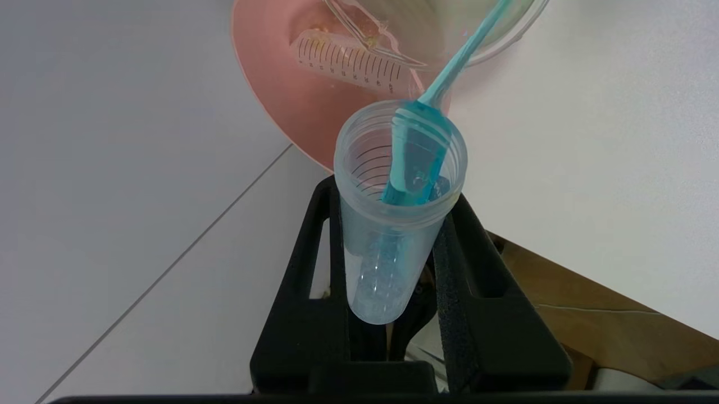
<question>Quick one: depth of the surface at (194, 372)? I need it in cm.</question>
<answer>roughly 44.3 centimetres</answer>
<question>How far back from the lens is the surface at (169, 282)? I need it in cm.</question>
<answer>roughly 36.3 centimetres</answer>
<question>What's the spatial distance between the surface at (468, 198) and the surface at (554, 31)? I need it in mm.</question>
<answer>roughly 180 millimetres</answer>
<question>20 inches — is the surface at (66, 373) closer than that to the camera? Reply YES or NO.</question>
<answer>YES</answer>
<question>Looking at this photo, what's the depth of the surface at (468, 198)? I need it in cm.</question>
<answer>roughly 35.1 centimetres</answer>
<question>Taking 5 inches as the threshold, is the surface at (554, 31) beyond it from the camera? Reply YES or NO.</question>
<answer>YES</answer>
